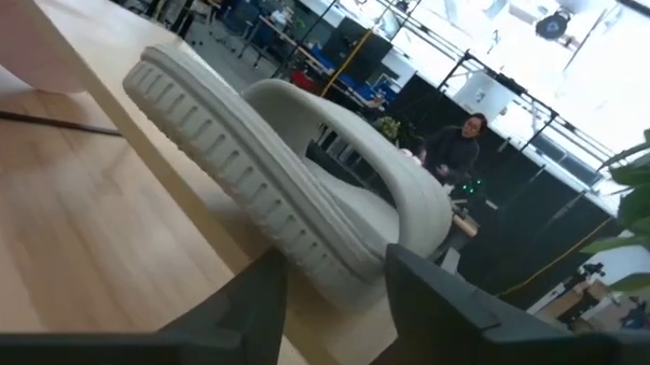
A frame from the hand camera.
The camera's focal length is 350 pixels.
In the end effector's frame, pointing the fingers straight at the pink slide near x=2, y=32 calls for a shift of 11.5 inches left and 3.3 inches up.
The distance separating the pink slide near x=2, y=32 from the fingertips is 15.6 inches.
